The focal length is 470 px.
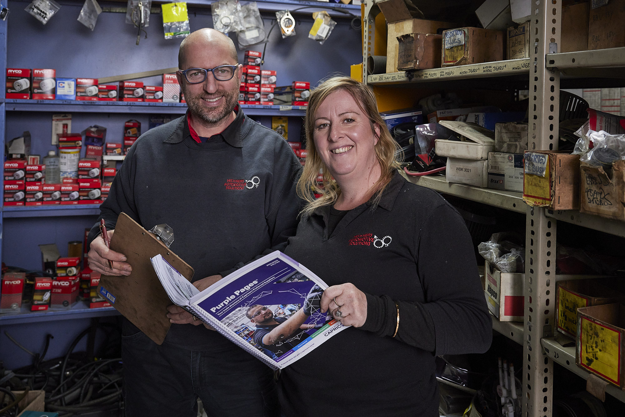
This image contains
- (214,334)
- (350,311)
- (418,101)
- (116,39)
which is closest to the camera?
(350,311)

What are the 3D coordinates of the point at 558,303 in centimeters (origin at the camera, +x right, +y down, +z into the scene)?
(75, 29, 142)

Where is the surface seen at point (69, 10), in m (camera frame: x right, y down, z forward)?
(-1.69, -1.38, 3.27)

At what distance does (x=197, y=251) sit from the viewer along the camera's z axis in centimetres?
174

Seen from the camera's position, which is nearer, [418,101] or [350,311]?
[350,311]

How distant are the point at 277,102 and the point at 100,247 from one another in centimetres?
210

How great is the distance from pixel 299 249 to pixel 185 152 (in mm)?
697

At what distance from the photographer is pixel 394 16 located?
221 cm

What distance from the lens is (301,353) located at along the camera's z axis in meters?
1.21

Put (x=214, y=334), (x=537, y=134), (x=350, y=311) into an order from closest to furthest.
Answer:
(x=350, y=311), (x=537, y=134), (x=214, y=334)

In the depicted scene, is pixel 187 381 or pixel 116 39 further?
pixel 116 39

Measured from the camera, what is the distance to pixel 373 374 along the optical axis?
48.3 inches

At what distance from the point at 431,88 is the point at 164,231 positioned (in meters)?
1.74

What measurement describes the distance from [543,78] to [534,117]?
0.38 ft

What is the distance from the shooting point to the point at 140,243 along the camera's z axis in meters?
1.49

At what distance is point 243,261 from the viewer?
1766mm

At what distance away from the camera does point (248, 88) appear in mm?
3314

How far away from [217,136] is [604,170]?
1.29m

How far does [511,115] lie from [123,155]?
251cm

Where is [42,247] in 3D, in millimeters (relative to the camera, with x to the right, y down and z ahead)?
(-1931, 280, 3357)

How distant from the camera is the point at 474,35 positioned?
175 cm

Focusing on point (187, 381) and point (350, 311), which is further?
point (187, 381)

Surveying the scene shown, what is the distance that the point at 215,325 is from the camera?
1.17m
